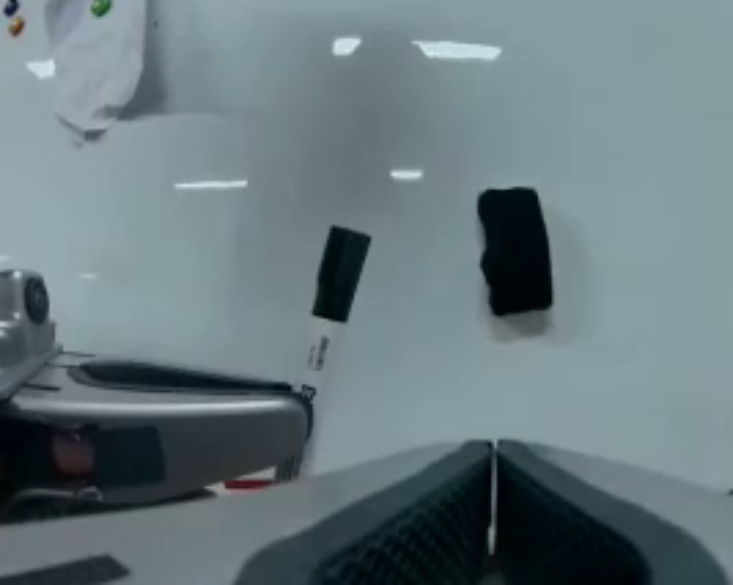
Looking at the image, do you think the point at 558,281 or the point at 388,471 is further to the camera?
the point at 558,281

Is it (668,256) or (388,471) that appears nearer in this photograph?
(388,471)

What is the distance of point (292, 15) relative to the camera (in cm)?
42.0

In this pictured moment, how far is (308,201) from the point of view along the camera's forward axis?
40.9 centimetres

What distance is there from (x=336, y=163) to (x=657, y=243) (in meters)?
0.333

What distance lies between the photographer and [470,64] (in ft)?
1.241

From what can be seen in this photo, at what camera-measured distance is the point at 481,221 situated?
352 mm

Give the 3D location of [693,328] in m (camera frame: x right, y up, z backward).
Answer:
(0.319, -0.046, -0.329)

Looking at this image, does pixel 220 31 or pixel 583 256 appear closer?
pixel 583 256

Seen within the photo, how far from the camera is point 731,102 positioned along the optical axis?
0.315 meters

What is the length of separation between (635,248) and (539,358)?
0.146 meters

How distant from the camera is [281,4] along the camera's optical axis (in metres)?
0.423

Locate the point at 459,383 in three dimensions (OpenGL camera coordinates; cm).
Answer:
(8.4, -8.6, -37.8)

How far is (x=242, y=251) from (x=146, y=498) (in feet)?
1.042

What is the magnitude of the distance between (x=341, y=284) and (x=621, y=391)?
12.55 inches

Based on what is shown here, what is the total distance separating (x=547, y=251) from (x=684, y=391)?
0.211 meters

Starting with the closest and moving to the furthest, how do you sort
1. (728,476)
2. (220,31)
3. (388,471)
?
(388,471)
(728,476)
(220,31)

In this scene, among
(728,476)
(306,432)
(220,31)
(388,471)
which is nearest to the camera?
(388,471)

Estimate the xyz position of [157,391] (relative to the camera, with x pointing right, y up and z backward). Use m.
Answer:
(-0.073, -0.035, -0.146)

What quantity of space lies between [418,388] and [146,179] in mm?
365

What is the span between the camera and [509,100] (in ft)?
1.212

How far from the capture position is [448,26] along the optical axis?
1.258 ft

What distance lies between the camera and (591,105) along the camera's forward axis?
1.153 feet
